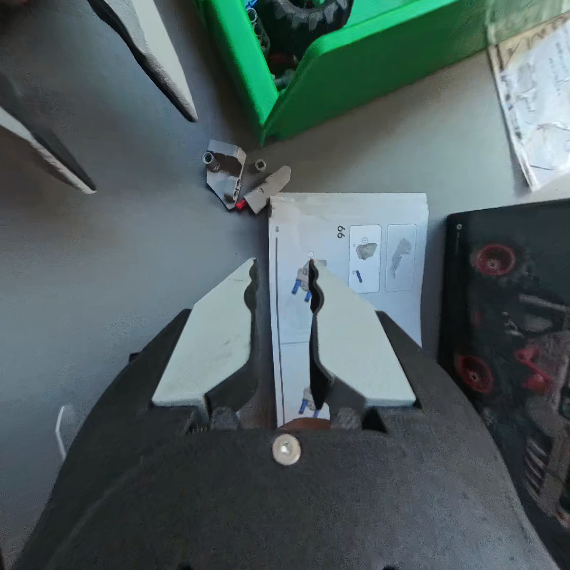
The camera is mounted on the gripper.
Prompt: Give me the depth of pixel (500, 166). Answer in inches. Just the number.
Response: 7.7

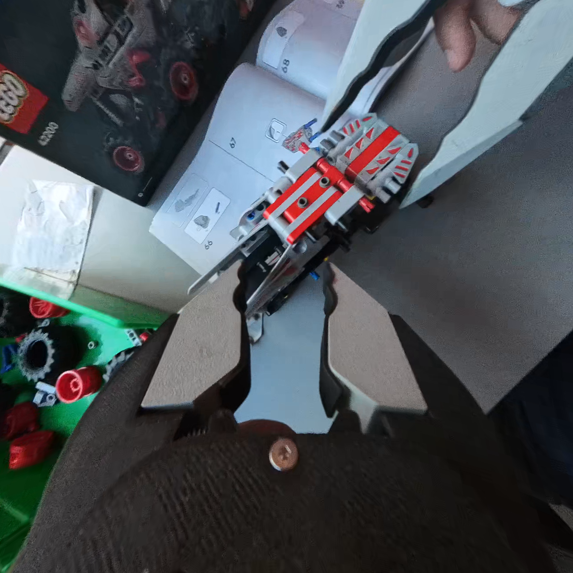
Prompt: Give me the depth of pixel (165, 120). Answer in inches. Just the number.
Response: 8.8

